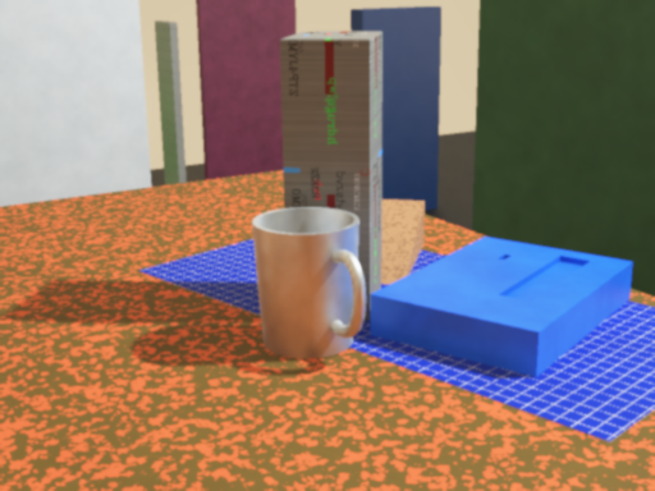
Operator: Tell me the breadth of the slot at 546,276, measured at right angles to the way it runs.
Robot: ~3cm
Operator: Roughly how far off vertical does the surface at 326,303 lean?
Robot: ~3 deg
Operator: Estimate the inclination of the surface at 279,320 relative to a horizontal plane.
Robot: ~86 deg
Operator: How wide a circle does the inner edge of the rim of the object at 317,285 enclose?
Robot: ~8cm
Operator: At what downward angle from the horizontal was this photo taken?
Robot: ~17 deg
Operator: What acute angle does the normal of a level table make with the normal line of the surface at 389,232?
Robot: ~19 deg
